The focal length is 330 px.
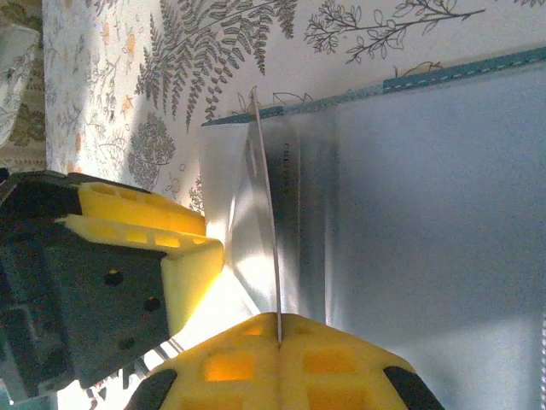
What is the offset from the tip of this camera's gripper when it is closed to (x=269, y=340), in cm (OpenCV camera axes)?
(-0.3, -0.5, -1.9)

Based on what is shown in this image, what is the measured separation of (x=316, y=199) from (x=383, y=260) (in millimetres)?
30

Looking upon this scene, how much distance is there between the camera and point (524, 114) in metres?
0.076

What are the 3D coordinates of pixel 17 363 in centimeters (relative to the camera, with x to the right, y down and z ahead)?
(-8.5, 5.2, 10.8)

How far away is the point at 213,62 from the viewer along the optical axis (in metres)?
0.168

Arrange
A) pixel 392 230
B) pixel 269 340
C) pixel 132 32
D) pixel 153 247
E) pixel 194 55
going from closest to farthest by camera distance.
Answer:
1. pixel 269 340
2. pixel 392 230
3. pixel 153 247
4. pixel 194 55
5. pixel 132 32

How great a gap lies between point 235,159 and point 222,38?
65 mm

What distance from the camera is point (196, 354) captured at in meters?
0.069

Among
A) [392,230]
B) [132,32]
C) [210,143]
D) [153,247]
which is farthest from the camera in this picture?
[132,32]

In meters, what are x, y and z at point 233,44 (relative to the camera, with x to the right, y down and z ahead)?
(-0.020, -0.075, 0.156)

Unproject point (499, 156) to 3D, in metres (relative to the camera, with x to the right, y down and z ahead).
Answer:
(0.053, -0.011, 0.079)

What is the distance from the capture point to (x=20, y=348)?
109 mm

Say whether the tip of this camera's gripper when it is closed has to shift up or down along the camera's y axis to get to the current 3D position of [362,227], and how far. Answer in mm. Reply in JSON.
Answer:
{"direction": "up", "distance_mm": 29}

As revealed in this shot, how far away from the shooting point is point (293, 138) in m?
0.122

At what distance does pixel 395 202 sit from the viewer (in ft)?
0.312

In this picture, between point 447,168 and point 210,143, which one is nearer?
point 447,168

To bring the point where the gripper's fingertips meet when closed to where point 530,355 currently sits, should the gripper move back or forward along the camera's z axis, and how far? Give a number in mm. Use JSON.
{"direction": "back", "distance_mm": 20}

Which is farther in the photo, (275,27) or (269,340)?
(275,27)

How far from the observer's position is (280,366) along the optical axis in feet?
0.211

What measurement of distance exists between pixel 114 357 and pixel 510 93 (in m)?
0.146

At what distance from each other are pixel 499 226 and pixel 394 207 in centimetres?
2.6

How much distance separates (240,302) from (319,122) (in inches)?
3.51

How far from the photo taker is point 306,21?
124mm

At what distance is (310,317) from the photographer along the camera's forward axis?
121mm

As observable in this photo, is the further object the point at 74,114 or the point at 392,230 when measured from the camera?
the point at 74,114

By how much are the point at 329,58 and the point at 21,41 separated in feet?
0.332

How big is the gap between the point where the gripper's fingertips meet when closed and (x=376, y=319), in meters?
0.031
